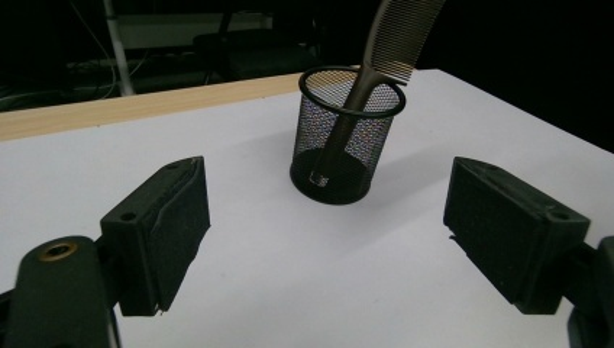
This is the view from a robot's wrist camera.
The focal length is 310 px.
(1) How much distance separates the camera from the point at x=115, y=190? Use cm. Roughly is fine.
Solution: 27 centimetres
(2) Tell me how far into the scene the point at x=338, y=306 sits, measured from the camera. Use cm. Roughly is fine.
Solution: 22 centimetres
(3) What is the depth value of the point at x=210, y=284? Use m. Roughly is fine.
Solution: 0.22 metres
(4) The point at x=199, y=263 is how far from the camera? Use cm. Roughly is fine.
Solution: 23 centimetres
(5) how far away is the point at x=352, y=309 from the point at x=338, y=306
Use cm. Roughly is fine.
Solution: 1 centimetre
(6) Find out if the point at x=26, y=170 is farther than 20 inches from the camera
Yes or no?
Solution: no
